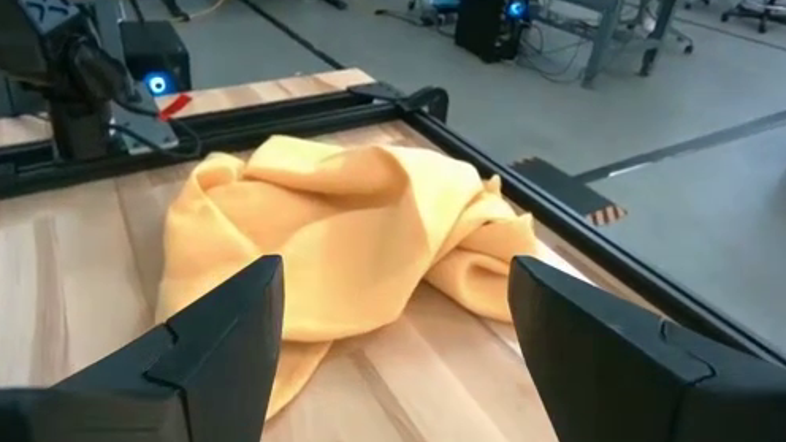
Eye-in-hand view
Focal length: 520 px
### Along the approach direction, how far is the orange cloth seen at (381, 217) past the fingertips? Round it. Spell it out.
twenty-nine centimetres

